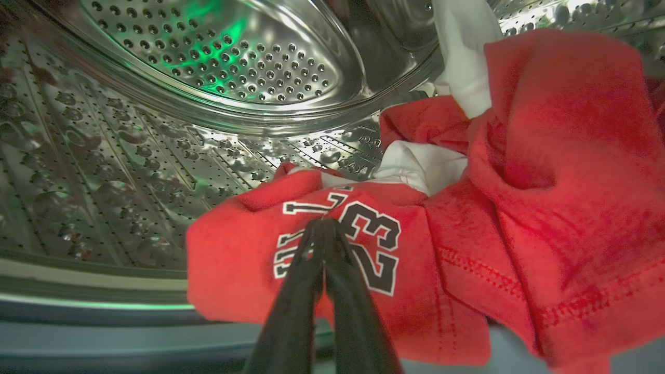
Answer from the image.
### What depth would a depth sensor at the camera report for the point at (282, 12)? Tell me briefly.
That's 26.6 centimetres.

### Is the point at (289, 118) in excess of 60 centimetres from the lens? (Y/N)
N.

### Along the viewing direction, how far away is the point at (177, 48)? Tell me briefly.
Looks like 26.6 centimetres.

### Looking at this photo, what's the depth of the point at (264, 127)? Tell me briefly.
Looks like 34.4 centimetres.

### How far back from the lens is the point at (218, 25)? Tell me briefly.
Estimated at 26.2 centimetres.

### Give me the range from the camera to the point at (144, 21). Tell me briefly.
I'd say 24.1 centimetres.

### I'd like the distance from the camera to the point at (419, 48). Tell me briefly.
I'd estimate 30.5 centimetres.

